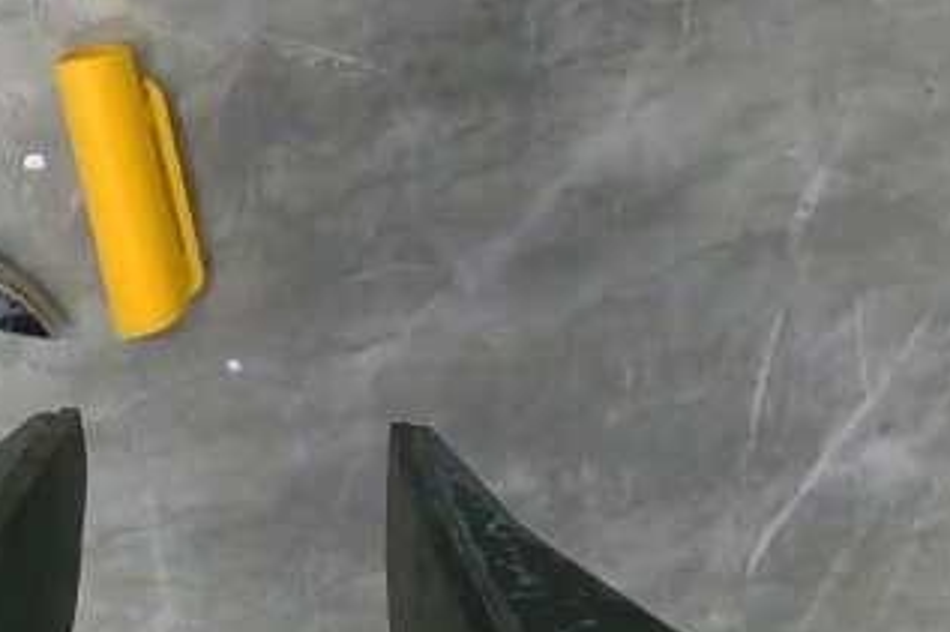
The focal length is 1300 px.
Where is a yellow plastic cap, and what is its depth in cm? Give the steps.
Position in the image: (133, 187)
Edges: (103, 46), (167, 329)
Size in the image = sqrt((167 - 103)**2 + (329 - 46)**2) = 290 px
Real size ~ 4.2 cm
Depth = focal length * real size / size in the image = 1300 * 4.2 / 290 = 18.8 cm
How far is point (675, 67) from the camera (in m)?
0.192
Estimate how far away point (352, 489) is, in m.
0.215
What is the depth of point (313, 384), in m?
0.207
